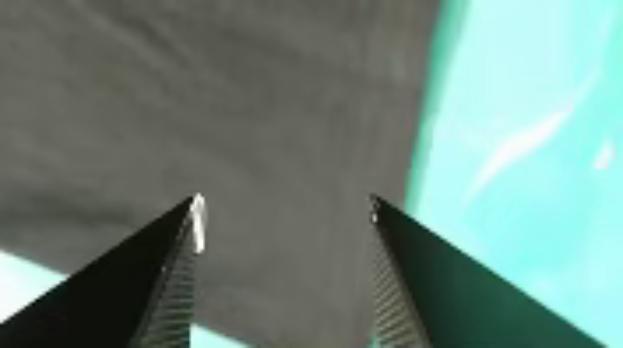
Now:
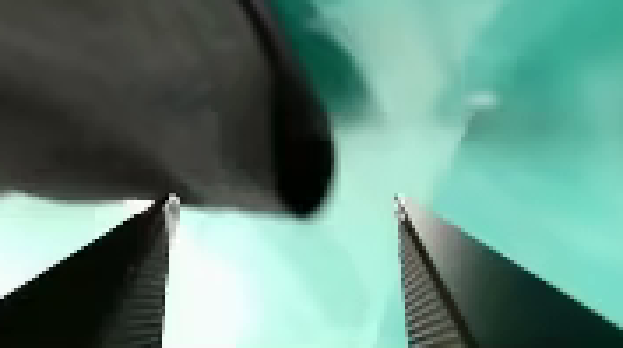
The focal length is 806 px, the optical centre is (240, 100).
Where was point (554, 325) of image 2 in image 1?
on the gripper
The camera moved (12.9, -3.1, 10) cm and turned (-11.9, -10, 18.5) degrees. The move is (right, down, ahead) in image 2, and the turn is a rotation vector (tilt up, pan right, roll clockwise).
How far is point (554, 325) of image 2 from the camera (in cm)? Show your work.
In image 1: it moves with the camera, so can't triangulate
Depth by eye ≈ 10.9 cm
